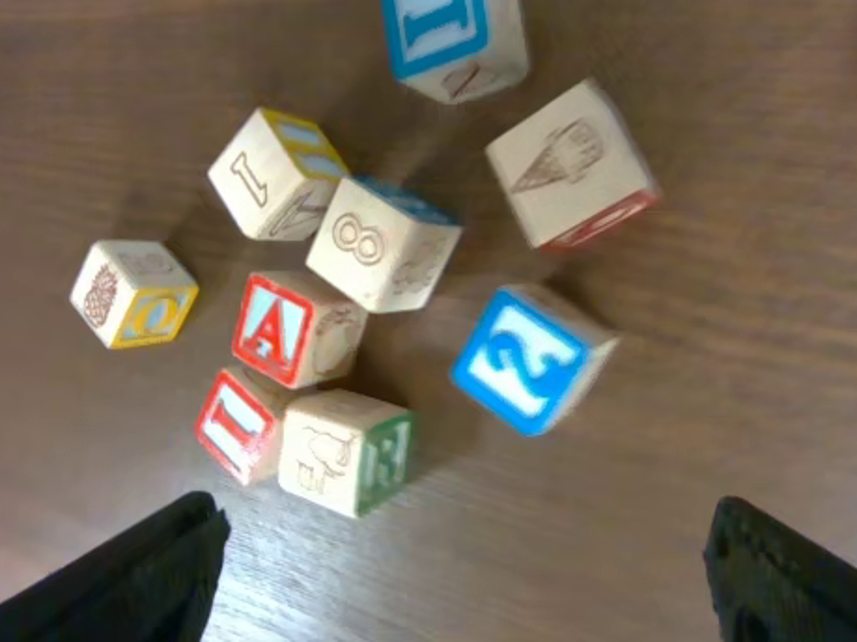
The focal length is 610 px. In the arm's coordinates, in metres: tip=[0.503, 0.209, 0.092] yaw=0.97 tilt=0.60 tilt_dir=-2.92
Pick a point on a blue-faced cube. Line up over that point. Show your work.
Blue-faced cube: at (534, 359)
Going straight down, the gripper lands at: (610, 409)
Offset right in the picture ≈ -0.012 m
Offset up in the picture ≈ 0.018 m
Picture right, in the arm's axes = (cos(yaw), sin(yaw)) = (cos(0.97), sin(0.97)) = (0.565, 0.825)
Picture up, in the arm's axes = (-sin(yaw), cos(yaw)) = (-0.825, 0.565)
Move = offset right × picture right + offset up × picture up = -0.012 × (0.565, 0.825) + 0.018 × (-0.825, 0.565) = (-0.022, 0.000) m
Target = tip + move = (0.503, 0.209) + (-0.022, 0.000) = (0.481, 0.209) m
Length of the move = √((-0.022)² + 0.000²) = 0.022 m
Lined up before the move (within 0.02 m)? 0.022 ≥ 0.02, so no
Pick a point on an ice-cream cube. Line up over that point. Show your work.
Ice-cream cube: at (574, 163)
Going straight down, the gripper lands at: (610, 409)
Offset right in the picture ≈ -0.002 m
Offset up in the picture ≈ 0.069 m
Picture right, in the arm's axes = (cos(yaw), sin(yaw)) = (cos(0.97), sin(0.97)) = (0.565, 0.825)
Picture up, in the arm's axes = (-sin(yaw), cos(yaw)) = (-0.825, 0.565)
Move = offset right × picture right + offset up × picture up = -0.002 × (0.565, 0.825) + 0.069 × (-0.825, 0.565) = (-0.058, 0.037) m
Target = tip + move = (0.503, 0.209) + (-0.058, 0.037) = (0.445, 0.246) m
Length of the move = √((-0.058)² + 0.037²) = 0.069 m
Lined up before the move (within 0.02 m)? 0.069 ≥ 0.02, so no
